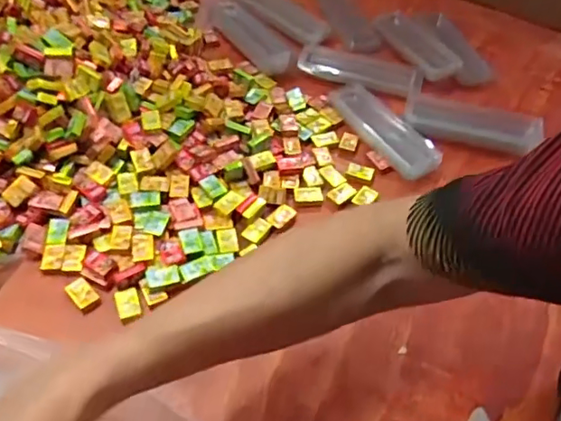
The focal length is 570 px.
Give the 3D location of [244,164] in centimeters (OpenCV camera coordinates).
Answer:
(-3.4, -4.3, 53.1)

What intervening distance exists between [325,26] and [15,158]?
40.1 cm

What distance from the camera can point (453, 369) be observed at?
437 mm

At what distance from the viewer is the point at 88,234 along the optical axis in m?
0.47

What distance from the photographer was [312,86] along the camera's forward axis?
627 mm

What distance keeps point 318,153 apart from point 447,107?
0.16 meters

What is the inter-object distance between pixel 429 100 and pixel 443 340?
276 mm

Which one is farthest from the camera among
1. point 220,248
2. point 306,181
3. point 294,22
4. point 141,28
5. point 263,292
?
point 294,22

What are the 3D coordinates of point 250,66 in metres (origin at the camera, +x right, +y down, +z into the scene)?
(-0.034, -0.164, 0.647)

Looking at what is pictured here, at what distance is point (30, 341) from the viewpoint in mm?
344

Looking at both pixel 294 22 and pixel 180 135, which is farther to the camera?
pixel 294 22

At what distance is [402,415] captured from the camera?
0.40m

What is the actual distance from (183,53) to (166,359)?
0.42m

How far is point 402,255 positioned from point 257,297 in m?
0.09

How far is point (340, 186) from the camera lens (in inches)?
20.90

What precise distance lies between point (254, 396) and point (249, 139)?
0.25 m

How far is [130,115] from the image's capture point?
546 mm

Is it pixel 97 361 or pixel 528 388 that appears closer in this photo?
pixel 97 361

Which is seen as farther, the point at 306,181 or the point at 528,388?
the point at 306,181

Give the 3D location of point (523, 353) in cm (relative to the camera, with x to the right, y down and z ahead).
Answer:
(19.2, 11.3, 44.9)

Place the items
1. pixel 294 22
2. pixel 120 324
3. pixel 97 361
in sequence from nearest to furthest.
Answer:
pixel 97 361 < pixel 120 324 < pixel 294 22

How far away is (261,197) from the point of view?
0.51 metres

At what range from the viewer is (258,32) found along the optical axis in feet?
2.21
